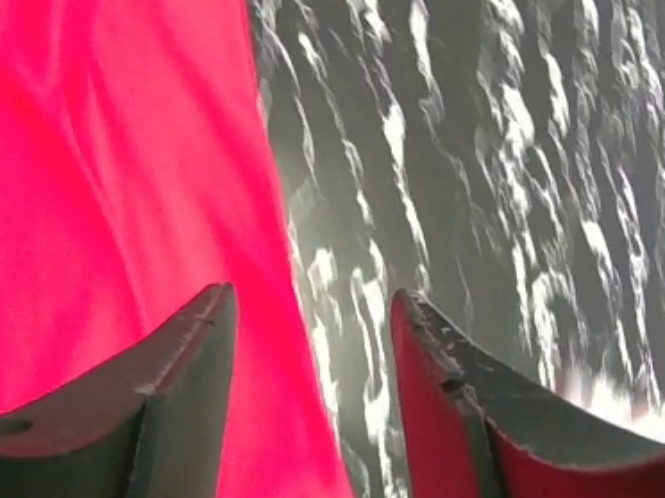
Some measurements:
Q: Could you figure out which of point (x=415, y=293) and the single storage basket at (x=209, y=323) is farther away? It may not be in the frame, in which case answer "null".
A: null
Q: Where in the image can you see a red cloth? It may not be in the frame, in which case answer "null".
A: (x=16, y=83)
